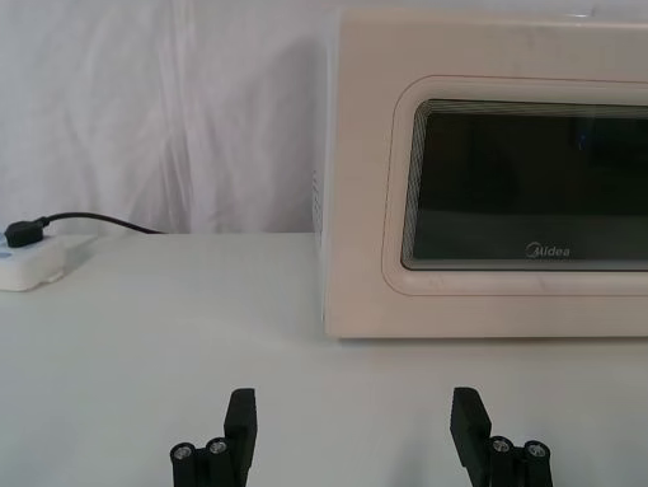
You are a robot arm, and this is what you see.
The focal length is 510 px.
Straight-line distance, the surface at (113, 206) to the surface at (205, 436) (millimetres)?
447
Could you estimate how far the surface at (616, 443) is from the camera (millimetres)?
317
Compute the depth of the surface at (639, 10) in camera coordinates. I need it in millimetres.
641
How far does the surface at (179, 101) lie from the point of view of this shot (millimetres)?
627
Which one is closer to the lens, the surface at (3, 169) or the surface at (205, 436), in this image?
surface at (205, 436)
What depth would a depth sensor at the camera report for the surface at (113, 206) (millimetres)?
672
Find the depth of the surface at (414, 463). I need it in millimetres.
299
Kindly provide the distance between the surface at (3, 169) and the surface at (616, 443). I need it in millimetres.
713
